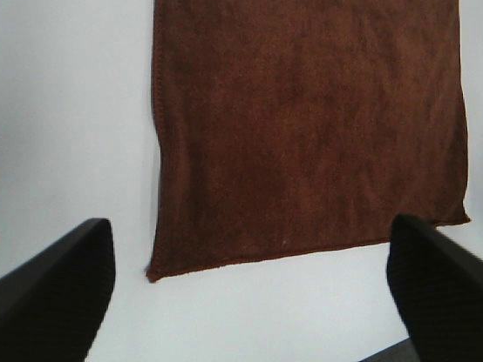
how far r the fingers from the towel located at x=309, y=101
approximately 18.5 centimeters
